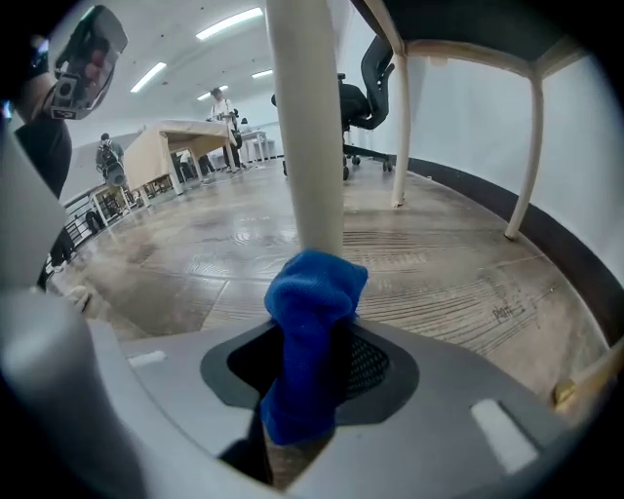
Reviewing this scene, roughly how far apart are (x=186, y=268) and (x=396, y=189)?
47.8 centimetres

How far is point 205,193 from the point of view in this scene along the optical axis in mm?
846

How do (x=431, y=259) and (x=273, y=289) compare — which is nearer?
(x=273, y=289)

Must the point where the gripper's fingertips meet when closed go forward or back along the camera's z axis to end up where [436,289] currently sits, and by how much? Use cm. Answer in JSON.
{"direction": "forward", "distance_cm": 3.2}

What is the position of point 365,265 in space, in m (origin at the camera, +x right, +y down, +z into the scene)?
(0.068, 0.027, 0.186)

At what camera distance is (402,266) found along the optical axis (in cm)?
17.6

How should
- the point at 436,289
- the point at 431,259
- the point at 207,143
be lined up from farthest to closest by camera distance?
the point at 207,143
the point at 431,259
the point at 436,289

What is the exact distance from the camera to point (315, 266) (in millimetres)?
95

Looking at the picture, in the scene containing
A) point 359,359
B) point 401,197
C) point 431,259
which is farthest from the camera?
point 401,197

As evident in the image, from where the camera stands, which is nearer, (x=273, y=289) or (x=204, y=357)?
(x=204, y=357)

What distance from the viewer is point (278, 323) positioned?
8.6 centimetres

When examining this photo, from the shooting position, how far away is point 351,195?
1.410ft

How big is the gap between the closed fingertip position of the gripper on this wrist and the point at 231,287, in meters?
0.12

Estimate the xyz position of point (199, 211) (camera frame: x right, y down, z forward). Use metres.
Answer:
(-0.456, -0.135, 0.503)

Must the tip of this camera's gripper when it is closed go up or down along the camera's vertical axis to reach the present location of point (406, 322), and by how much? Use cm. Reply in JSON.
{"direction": "down", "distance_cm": 2.0}

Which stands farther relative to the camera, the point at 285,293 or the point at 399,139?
the point at 399,139

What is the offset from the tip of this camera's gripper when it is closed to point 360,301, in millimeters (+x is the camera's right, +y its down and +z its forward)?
(56, 6, 37)

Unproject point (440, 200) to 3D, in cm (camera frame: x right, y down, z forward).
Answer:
(40.0, -14.0, 37.0)

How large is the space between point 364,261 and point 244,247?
200 millimetres

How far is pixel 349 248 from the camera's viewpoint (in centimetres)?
22.0

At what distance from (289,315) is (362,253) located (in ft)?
0.49

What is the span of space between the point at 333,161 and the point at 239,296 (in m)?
0.17

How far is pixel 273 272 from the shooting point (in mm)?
192

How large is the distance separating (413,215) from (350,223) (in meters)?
0.16

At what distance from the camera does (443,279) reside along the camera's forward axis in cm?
14.8

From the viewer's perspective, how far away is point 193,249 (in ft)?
0.86

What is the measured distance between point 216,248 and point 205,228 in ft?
0.47
